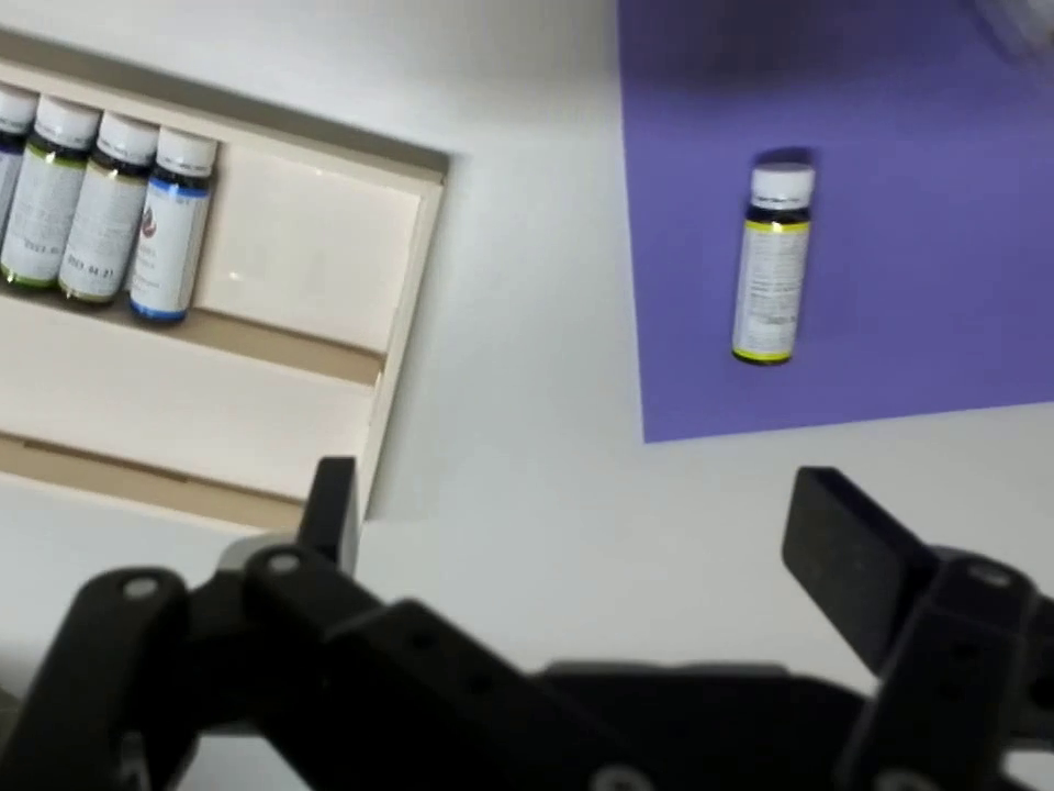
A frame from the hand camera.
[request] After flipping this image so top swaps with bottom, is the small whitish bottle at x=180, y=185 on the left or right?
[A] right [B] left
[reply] B
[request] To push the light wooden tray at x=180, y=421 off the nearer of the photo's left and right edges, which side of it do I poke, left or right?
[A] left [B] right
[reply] B
